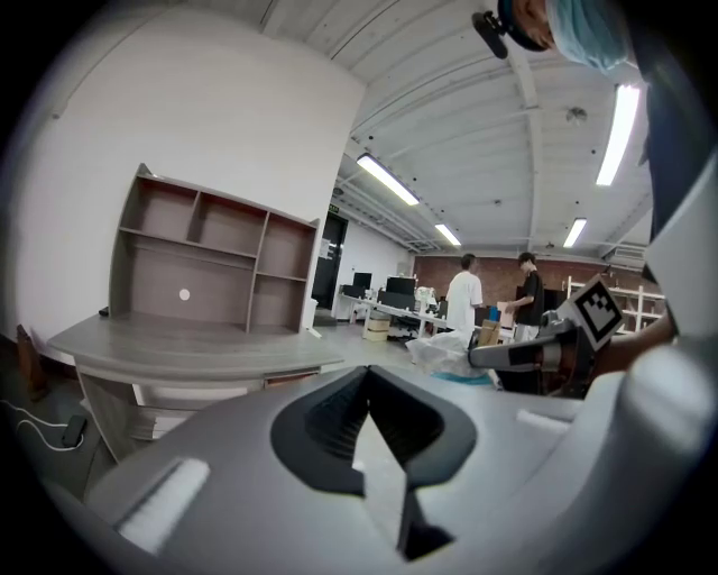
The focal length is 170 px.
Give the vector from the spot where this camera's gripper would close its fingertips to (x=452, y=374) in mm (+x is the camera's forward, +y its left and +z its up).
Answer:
(80, -112, -62)

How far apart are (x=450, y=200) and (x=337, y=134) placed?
8.421 ft

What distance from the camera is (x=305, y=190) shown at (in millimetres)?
870

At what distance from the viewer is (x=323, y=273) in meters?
3.859

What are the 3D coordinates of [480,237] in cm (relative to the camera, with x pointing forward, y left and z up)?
(375.5, -311.1, 125.4)

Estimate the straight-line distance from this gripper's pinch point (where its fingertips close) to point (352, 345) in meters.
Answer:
2.788

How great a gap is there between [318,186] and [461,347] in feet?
3.481

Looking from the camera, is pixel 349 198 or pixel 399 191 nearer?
pixel 399 191

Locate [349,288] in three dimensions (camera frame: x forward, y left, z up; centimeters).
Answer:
(366.0, 23.6, -4.6)

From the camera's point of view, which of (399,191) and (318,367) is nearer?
(318,367)

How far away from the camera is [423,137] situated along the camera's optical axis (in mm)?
1559

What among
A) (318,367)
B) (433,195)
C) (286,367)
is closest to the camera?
(286,367)

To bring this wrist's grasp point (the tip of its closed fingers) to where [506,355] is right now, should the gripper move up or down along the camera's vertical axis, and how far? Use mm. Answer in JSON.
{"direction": "down", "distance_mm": 24}

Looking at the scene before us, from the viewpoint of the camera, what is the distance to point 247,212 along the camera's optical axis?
68.0 cm

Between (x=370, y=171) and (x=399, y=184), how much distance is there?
1.406 feet

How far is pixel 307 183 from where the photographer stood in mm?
872

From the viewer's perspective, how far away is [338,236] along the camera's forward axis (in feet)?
13.036

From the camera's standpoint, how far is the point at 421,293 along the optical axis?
3.328 m

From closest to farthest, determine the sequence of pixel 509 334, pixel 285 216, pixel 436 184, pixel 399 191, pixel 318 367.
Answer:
1. pixel 318 367
2. pixel 285 216
3. pixel 509 334
4. pixel 399 191
5. pixel 436 184

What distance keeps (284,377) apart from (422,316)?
2.132m

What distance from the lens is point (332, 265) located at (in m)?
3.981

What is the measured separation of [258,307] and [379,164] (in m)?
1.912

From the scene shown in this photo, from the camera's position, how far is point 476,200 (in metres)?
2.446

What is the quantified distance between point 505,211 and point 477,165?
1.373 meters

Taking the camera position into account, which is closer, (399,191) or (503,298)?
(399,191)

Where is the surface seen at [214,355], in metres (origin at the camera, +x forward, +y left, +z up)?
(0.400, 0.442, -0.212)

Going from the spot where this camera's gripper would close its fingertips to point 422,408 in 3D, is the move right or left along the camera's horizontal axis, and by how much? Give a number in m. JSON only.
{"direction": "right", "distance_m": 0.017}
